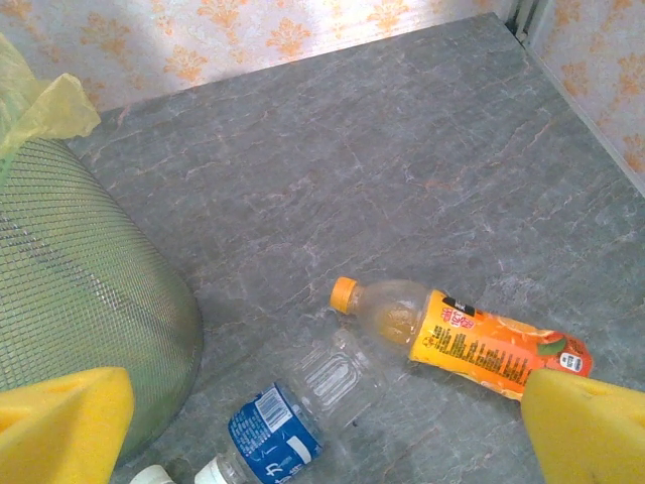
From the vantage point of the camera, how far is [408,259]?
15.84 inches

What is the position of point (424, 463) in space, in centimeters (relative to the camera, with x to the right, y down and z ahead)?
(8.0, 18.2, 31.6)

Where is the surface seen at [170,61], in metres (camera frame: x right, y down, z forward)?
(-0.206, -0.234, 0.516)

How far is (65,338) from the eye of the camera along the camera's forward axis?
19.9 cm

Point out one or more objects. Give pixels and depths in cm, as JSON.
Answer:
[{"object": "blue-labelled bottle", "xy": [272, 429], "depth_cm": 28.2}, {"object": "orange-capped juice bottle", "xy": [474, 343], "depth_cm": 30.1}]

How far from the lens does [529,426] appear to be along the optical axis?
0.303 feet

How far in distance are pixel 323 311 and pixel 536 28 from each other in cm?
52.2

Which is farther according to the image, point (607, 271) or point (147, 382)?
point (607, 271)

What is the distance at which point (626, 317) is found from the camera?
0.356 m

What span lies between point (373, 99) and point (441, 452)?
40.6cm

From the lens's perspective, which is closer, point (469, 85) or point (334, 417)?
point (334, 417)

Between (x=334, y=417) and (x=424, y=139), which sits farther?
(x=424, y=139)

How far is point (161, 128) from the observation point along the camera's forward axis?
524mm

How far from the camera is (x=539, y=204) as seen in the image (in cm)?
41.8

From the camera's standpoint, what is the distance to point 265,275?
0.408m

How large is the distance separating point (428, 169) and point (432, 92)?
4.95 inches

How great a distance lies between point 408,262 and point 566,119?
27.3cm

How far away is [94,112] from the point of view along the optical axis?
0.222m
